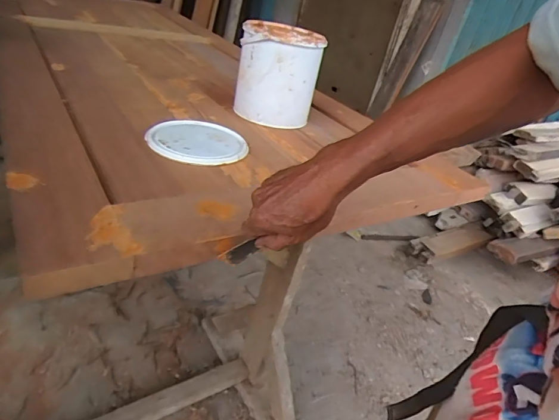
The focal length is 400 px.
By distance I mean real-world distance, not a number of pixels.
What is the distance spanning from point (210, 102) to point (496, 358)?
2.589 ft

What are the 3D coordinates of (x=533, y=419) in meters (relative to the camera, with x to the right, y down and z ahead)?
(0.175, 0.144, 0.273)

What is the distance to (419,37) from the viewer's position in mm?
1900

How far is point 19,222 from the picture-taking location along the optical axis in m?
0.454

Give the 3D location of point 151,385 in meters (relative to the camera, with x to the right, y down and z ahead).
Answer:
(-0.388, 0.530, 1.198)

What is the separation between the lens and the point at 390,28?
87.54 inches

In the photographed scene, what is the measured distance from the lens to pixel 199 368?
4.194 feet

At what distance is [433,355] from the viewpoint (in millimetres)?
1492

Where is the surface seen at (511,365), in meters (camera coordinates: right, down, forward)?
(0.184, 0.123, 0.313)

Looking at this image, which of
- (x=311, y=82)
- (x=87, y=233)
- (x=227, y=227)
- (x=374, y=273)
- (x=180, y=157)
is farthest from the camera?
(x=374, y=273)

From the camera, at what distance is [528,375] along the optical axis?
0.299 m

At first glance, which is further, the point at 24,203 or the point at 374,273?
the point at 374,273

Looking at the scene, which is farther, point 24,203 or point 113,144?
point 113,144

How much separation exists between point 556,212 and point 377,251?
0.880 metres

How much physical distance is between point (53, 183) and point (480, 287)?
1.833 metres

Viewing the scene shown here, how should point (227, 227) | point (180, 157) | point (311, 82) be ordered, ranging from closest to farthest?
1. point (227, 227)
2. point (180, 157)
3. point (311, 82)

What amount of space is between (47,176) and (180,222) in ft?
0.621

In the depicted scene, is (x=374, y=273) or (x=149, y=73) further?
(x=374, y=273)

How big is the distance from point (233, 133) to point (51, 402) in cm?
90.8

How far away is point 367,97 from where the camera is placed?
2.446 metres

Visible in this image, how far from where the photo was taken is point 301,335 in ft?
4.847

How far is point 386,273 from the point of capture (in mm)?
1914

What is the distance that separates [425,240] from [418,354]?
2.288 ft
